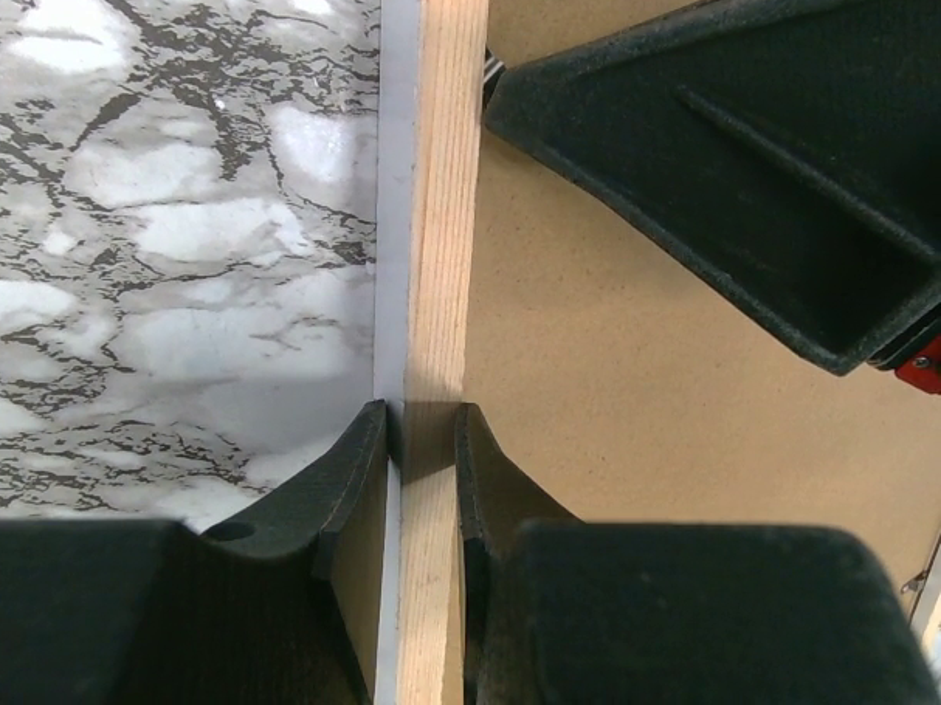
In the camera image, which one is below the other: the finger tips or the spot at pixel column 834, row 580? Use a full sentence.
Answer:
In the camera image, the spot at pixel column 834, row 580 is below the finger tips.
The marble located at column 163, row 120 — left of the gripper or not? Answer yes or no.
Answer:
yes
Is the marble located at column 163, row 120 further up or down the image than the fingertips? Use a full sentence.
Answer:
In the image, the marble located at column 163, row 120 appears further up.
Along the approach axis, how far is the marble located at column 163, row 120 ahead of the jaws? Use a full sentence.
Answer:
Along where the gripper points, the separation between its tips and the marble located at column 163, row 120 is 26 millimetres.
